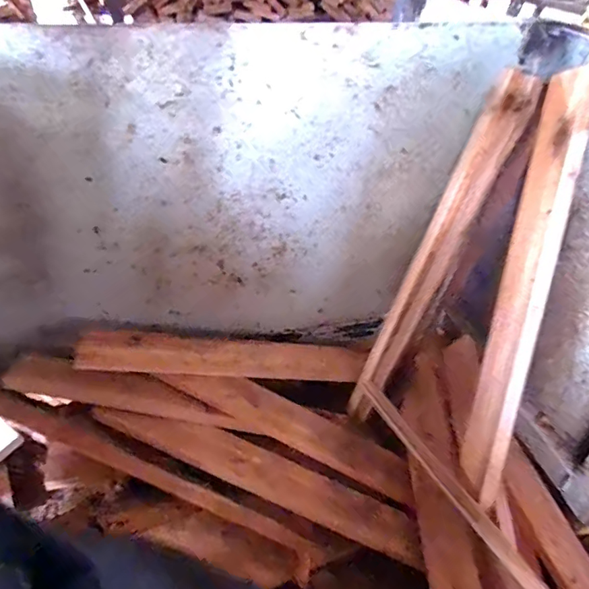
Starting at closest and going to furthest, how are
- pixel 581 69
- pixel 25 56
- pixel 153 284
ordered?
pixel 25 56 → pixel 581 69 → pixel 153 284

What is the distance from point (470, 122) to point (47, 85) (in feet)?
1.523

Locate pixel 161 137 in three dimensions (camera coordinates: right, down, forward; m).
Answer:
(-0.140, -0.165, 0.495)

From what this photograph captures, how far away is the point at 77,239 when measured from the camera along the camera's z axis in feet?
1.803

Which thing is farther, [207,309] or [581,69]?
[207,309]

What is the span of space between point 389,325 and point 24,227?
46.0 centimetres

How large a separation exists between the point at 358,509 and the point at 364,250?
333 millimetres

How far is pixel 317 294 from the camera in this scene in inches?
26.61

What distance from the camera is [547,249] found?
49.6 cm

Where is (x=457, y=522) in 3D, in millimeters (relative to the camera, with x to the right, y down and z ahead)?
(191, 267, 552)

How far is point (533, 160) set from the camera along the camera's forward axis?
521 mm

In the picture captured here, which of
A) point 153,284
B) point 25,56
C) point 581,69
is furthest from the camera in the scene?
point 153,284

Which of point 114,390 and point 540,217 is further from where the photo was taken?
point 114,390

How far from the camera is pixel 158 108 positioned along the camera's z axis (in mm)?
476

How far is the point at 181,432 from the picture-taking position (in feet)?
1.977

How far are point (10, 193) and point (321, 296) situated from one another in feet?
1.313

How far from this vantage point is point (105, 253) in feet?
1.843

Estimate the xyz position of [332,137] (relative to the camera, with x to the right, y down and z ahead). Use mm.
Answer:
(43, -179, 537)

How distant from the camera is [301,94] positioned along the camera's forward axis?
498 mm

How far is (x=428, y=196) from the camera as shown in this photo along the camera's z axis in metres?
0.623

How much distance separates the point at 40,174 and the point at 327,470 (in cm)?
48.2

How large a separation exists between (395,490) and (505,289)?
0.282m

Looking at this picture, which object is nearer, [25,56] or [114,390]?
[25,56]
